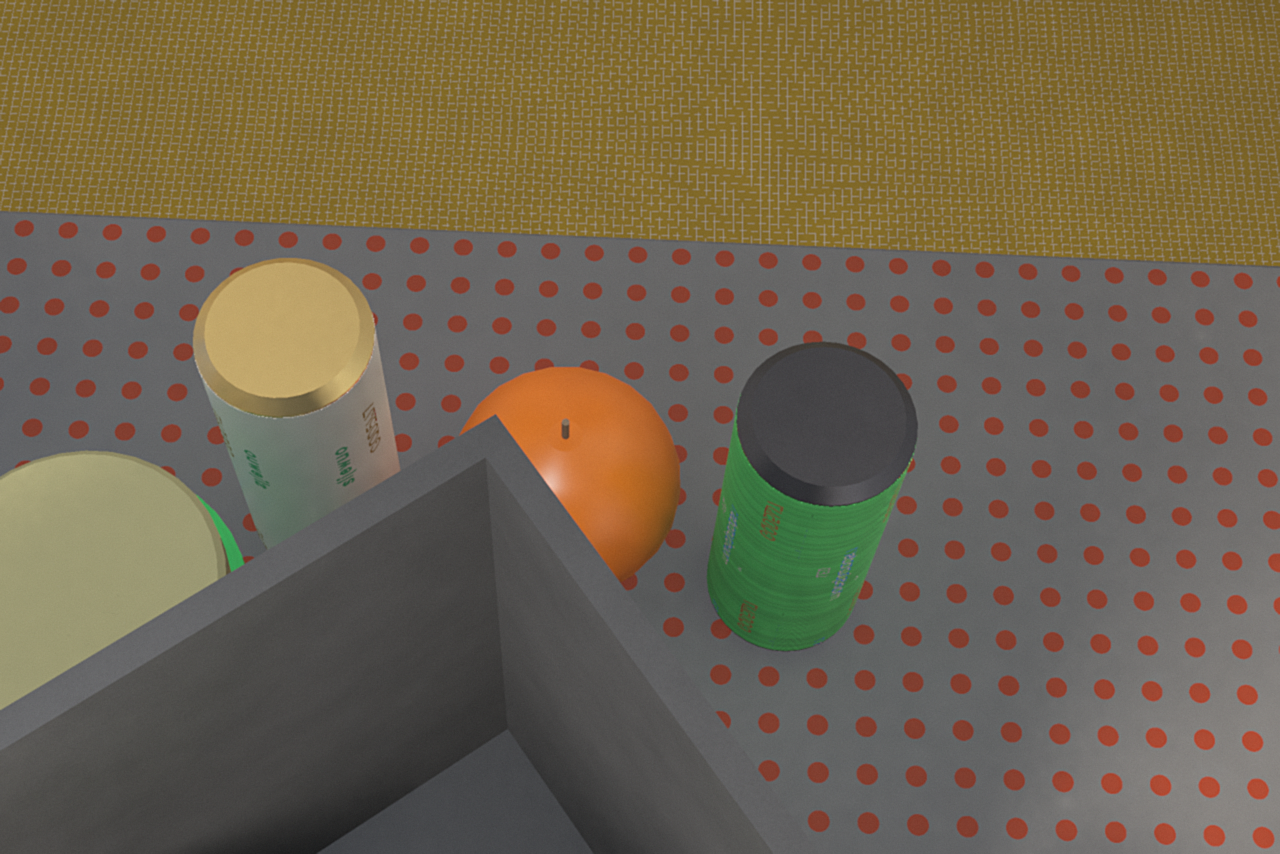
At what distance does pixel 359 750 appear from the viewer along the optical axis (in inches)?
22.57

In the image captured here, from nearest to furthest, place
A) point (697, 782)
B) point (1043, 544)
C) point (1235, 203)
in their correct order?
point (697, 782)
point (1043, 544)
point (1235, 203)

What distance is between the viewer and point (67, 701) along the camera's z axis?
0.427 metres

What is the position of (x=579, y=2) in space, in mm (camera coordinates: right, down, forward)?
(-60, -419, 1916)

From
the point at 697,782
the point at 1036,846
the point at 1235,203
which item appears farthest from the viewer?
the point at 1235,203

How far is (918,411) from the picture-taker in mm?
713

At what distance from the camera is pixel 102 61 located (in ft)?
6.117

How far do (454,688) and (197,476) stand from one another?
161mm

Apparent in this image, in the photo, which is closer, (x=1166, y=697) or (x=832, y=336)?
(x=1166, y=697)

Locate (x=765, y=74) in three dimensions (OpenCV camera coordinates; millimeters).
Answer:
(122, -343, 1887)

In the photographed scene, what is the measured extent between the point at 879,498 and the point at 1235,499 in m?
0.204

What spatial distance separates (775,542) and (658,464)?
6.4 centimetres

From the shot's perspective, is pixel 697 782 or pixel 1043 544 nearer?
pixel 697 782

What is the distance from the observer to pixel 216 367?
1.838 ft

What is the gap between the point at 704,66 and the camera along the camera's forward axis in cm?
188.8

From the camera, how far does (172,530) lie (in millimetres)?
528

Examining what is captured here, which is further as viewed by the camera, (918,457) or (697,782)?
(918,457)

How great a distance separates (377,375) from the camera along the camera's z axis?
1.916ft

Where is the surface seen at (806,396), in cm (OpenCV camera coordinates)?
(4.8, -0.9, 56.3)

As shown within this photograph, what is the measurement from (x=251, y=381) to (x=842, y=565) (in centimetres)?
18.8

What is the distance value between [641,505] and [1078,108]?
136.7cm

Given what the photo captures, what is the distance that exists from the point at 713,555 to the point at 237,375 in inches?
6.94

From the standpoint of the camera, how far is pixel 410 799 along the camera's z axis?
64.0cm
